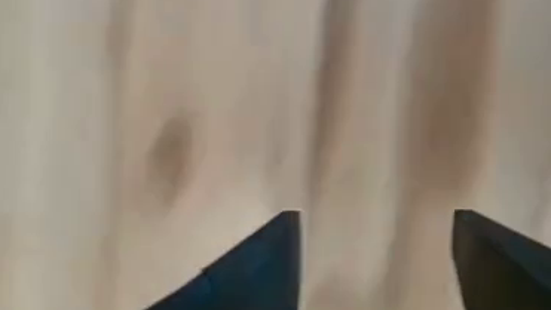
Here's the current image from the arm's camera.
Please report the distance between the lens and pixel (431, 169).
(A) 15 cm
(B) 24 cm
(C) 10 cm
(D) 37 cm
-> B
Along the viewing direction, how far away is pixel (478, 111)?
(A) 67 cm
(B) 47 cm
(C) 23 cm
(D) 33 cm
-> C
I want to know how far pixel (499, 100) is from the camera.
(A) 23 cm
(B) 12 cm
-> A
